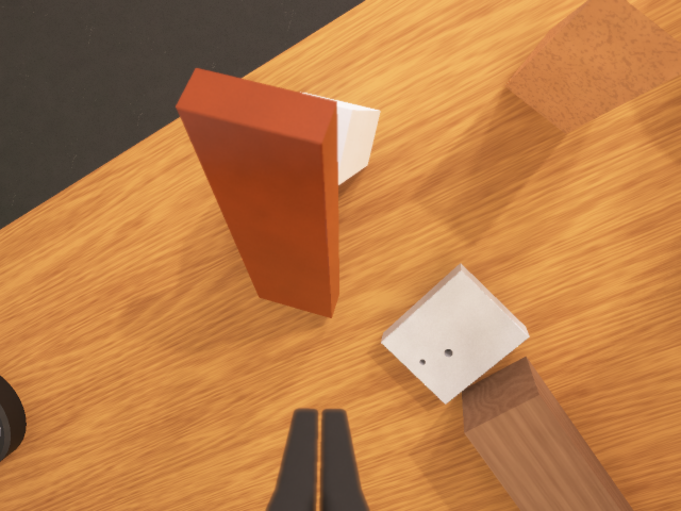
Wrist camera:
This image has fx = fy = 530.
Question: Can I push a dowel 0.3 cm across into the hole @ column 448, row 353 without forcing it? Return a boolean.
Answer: true

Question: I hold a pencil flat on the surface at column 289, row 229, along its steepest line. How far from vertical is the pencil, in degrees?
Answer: 40 deg

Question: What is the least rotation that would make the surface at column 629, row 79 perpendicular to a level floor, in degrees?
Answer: 19 deg

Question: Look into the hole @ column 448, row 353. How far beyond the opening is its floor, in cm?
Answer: 0.9 cm

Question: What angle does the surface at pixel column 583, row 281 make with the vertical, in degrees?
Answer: 90 deg

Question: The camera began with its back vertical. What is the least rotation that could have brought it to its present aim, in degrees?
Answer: 72 deg

